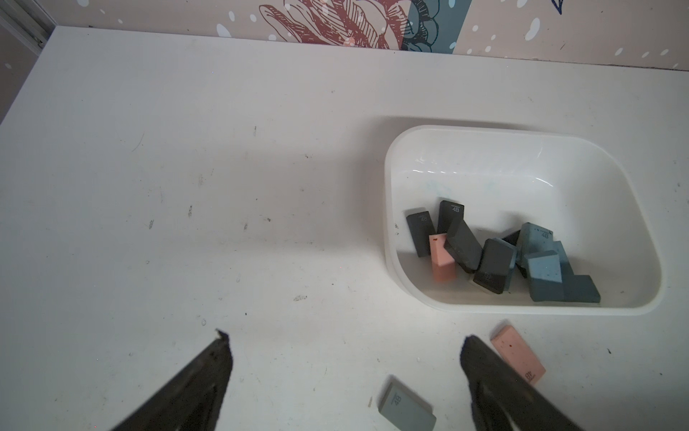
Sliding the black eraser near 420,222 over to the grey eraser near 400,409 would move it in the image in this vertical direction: down.
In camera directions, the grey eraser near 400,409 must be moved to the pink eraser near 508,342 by 10.9cm to the right, 4.3cm up and 2.3cm forward.
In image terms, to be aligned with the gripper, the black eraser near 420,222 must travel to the left.
